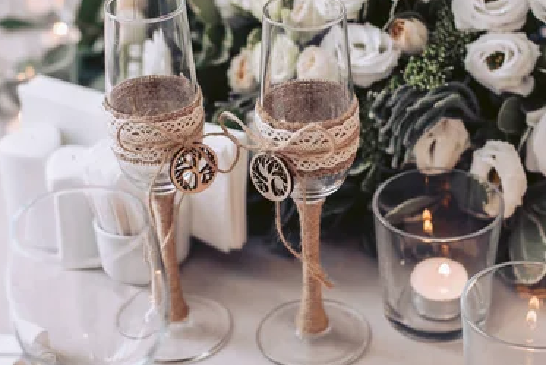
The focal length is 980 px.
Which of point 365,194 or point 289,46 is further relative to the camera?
point 365,194

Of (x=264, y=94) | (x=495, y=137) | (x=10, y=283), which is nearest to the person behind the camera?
(x=10, y=283)

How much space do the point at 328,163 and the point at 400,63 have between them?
0.23 meters

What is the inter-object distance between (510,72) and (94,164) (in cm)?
43

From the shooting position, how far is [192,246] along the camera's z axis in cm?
113

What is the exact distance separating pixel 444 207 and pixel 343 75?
0.85ft

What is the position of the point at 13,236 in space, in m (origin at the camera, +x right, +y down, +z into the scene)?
(-0.19, 0.04, 0.72)

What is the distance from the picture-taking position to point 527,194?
104 cm

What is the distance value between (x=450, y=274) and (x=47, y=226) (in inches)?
17.4

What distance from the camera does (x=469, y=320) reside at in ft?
2.73

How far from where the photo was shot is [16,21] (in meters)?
1.47

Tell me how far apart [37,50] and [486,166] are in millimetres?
750

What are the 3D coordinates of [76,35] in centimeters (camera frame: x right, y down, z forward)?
(-29, -21, 144)

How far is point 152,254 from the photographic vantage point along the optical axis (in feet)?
2.42

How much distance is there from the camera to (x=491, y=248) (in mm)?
970

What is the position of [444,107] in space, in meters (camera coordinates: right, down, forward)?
(0.17, -0.07, 0.98)

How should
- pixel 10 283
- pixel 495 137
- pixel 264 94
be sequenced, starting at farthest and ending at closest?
pixel 495 137, pixel 264 94, pixel 10 283

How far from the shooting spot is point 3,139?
3.62 ft

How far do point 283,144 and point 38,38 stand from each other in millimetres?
756

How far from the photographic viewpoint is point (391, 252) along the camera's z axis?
97 cm

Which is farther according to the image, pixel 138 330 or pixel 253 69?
pixel 253 69

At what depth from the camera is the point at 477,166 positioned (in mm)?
1008

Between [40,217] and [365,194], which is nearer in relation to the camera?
[40,217]
